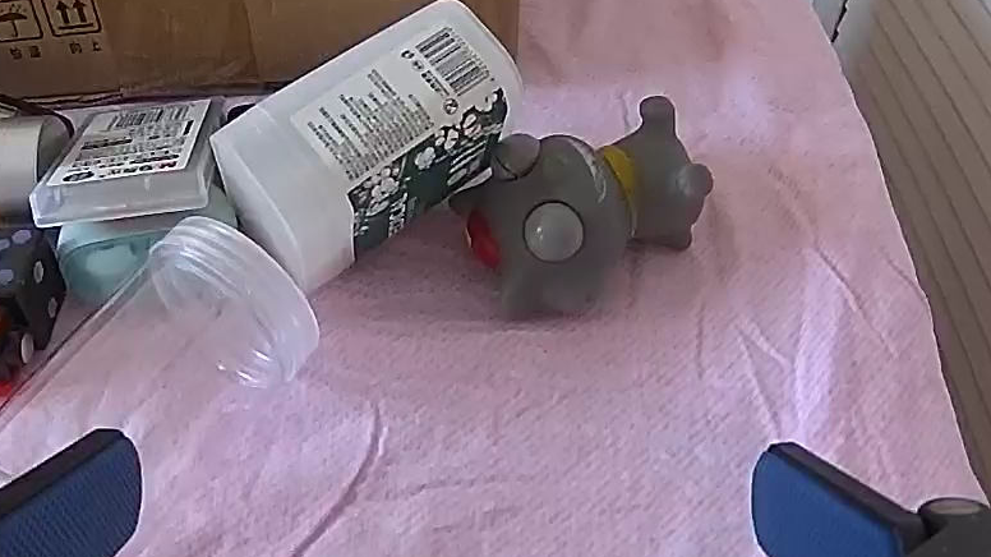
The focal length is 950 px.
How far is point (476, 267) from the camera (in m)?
0.30
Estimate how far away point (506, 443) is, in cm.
25.9
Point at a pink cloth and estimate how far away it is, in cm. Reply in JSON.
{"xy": [470, 505], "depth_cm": 24.6}
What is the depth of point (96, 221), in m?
0.28
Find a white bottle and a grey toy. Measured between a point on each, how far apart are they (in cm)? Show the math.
White bottle: pixel (386, 129), depth ~ 25.1 cm
Grey toy: pixel (556, 210), depth ~ 27.1 cm
Difference in the image plane ~ 5.2 cm
Depth difference = 27.1 - 25.1 = 2.0 cm
Total distance = sqrt(difference in the image plane**2 + depth difference**2) = sqrt(5.2**2 + 2.0**2) = 5.6 cm
